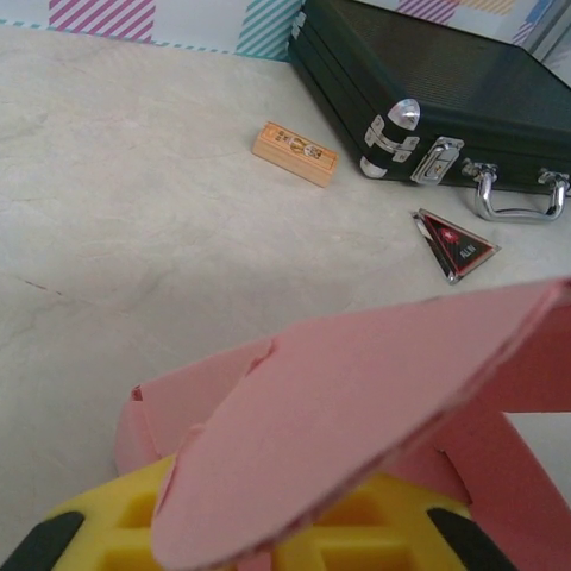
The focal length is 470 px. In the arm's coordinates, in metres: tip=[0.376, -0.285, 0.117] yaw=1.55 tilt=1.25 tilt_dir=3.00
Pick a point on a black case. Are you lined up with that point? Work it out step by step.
Black case: pixel (434, 104)
Spot straight below the gripper: below the picture
Offset right in the picture ~ 0.147 m
Offset up in the picture ~ 0.288 m
Picture right, in the arm's axes = (cos(yaw), sin(yaw)) = (cos(1.55), sin(1.55)) = (0.021, 1.000)
Picture up, in the arm's axes = (-sin(yaw), cos(yaw)) = (-1.000, 0.021)
Move = offset right * picture right + offset up * picture up = 0.147 * (0.021, 1.000) + 0.288 * (-1.000, 0.021) = (-0.285, 0.153) m
Goal = tip + move = (0.376, -0.285) + (-0.285, 0.153) = (0.091, -0.132) m
Distance to move = sqrt((-0.285)**2 + 0.153**2) = 0.323 m
Lined up (within 0.02 m)? 0.323 >= 0.02, so no
